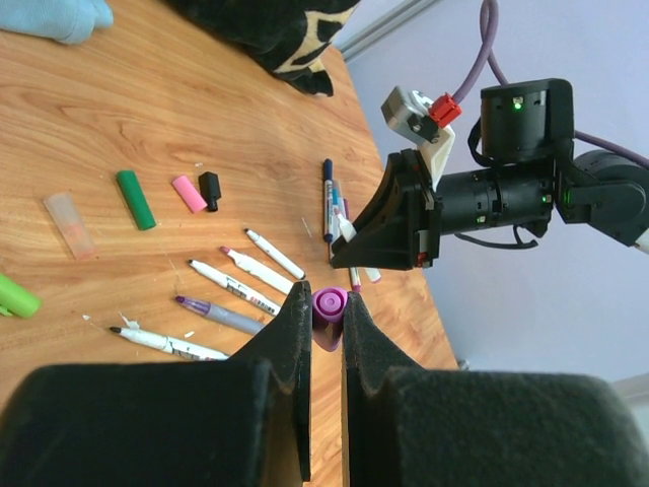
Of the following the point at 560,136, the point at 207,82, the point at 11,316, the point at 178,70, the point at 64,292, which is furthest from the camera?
the point at 207,82

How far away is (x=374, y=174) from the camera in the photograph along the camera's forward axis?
0.75 m

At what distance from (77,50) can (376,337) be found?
1.028ft

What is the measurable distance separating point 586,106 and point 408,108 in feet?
1.92

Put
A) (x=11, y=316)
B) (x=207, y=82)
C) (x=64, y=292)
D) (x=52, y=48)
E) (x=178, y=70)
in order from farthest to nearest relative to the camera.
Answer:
(x=207, y=82) → (x=178, y=70) → (x=52, y=48) → (x=64, y=292) → (x=11, y=316)

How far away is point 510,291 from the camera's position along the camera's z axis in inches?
30.48

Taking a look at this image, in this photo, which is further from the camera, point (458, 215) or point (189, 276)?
point (458, 215)

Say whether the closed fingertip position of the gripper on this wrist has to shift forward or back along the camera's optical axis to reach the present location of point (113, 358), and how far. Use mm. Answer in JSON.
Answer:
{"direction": "forward", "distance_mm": 77}

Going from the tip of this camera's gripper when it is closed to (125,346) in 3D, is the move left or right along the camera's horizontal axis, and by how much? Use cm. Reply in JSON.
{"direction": "left", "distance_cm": 12.2}

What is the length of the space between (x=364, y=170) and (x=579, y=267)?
43.0 cm

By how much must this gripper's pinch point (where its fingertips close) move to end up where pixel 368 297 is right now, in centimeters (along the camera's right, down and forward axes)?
(5.2, 5.0, 38.9)

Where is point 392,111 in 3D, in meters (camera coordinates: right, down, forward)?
(0.048, -0.106, 0.308)

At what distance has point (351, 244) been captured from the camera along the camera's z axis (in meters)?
0.38

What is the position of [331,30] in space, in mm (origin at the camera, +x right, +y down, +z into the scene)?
(0, -262, 477)

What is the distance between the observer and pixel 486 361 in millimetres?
805

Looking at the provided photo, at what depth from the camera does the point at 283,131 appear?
50.3cm

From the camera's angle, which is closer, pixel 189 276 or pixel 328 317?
pixel 328 317

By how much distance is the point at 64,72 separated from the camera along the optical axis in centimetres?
26.6

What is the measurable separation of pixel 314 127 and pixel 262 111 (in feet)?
0.43

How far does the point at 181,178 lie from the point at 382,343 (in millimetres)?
266

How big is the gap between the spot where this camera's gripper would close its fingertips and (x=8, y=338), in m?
0.16

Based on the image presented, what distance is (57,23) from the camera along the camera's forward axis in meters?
0.25

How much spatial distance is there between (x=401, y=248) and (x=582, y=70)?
594mm

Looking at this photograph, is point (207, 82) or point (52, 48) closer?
point (52, 48)

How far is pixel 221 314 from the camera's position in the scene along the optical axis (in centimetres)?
29.5

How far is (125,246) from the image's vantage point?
0.848ft

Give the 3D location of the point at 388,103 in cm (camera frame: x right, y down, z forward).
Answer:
(4.7, -11.6, 32.1)
